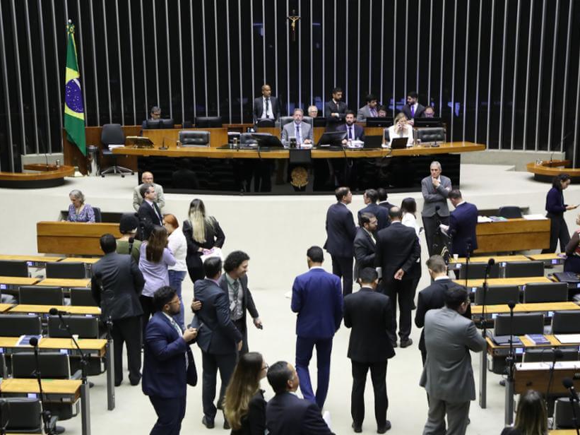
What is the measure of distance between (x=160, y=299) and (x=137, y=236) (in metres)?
4.23

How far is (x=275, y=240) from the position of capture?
10.8 m

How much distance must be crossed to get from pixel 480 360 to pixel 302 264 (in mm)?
3635

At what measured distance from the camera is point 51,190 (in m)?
12.7

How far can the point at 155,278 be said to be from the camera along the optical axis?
7387 mm

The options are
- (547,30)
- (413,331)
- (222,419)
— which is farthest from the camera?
(547,30)

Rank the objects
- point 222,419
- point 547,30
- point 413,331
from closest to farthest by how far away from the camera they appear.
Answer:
point 222,419
point 413,331
point 547,30

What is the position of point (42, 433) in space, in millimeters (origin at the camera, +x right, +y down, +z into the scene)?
(-1667, 1456, 5292)

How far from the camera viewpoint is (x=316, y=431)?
4.07 metres

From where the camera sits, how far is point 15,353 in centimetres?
623

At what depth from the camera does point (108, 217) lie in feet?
37.5

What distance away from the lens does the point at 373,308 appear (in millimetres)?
5958

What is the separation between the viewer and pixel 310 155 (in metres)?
11.4

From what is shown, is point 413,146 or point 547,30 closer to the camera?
point 413,146

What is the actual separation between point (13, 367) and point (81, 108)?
8.80 meters

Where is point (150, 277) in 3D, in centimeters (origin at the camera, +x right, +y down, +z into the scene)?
(-132, 57, 739)

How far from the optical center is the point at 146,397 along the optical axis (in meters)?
7.05

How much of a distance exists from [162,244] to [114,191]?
5416mm

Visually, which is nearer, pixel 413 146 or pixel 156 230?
pixel 156 230

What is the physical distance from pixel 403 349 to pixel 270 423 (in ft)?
14.1

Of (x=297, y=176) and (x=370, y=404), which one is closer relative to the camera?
(x=370, y=404)

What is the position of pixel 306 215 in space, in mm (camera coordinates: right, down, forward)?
(226, -25, 10873)

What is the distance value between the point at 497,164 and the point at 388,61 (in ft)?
10.5
